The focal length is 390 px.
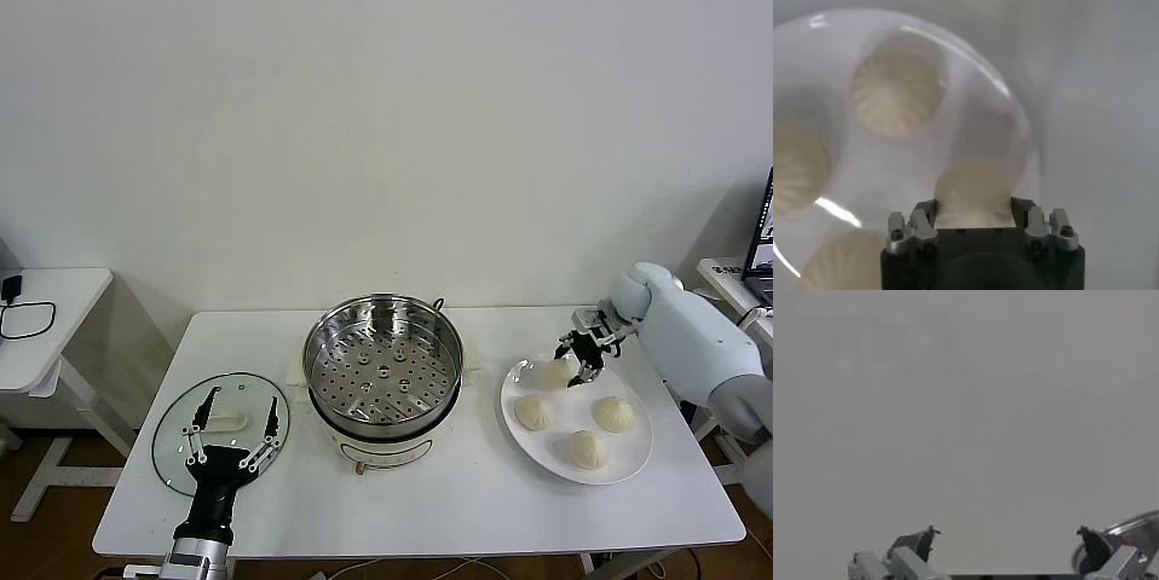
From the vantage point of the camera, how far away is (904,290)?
24.60 inches

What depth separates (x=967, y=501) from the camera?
63.4 centimetres

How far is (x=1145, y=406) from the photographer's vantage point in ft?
2.033

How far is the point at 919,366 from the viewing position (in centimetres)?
62.8

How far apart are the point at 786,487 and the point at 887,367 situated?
0.253 metres

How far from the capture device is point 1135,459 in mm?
622

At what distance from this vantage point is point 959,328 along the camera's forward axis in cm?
62.5

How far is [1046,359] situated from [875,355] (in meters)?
0.272

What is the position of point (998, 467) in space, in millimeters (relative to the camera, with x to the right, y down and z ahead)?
(53, 53, 631)

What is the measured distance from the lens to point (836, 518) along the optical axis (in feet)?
2.104

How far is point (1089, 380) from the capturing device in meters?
0.622

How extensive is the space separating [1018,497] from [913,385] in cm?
24.6

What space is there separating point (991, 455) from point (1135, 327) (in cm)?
31.2

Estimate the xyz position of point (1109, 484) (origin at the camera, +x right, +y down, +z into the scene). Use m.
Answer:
(0.236, 0.081, 0.624)

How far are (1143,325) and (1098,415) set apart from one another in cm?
16.1

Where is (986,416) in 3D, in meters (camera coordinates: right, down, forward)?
(0.034, -0.029, 0.629)

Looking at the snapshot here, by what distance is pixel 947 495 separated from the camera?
0.635 metres

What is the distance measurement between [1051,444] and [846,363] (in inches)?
13.86
